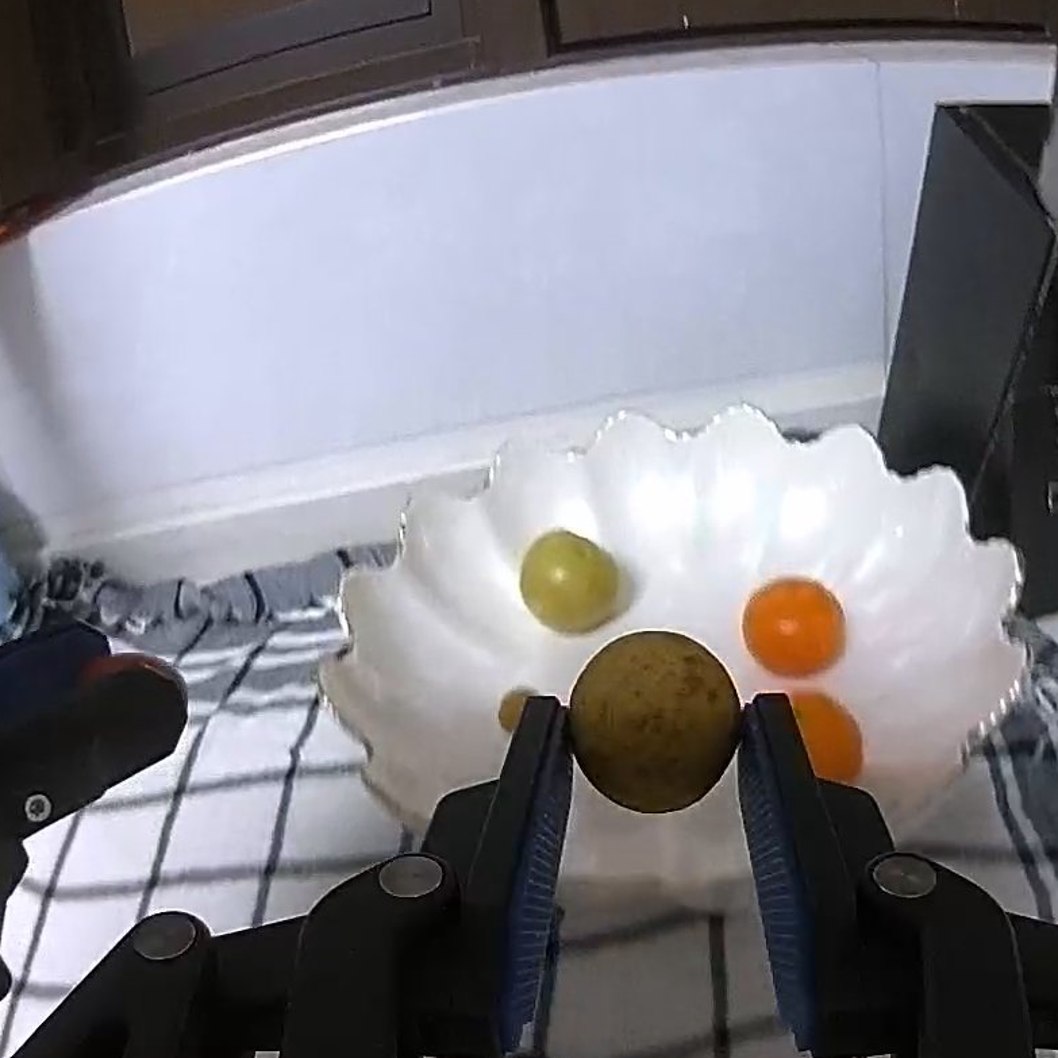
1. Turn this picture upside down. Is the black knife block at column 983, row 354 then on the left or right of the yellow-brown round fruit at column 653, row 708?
left
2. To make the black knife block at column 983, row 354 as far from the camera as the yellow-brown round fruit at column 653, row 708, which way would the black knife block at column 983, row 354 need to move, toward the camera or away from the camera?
toward the camera
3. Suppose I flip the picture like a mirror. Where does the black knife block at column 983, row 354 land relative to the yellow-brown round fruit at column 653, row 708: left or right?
left
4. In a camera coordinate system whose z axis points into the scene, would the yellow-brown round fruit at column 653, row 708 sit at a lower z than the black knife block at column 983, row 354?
yes
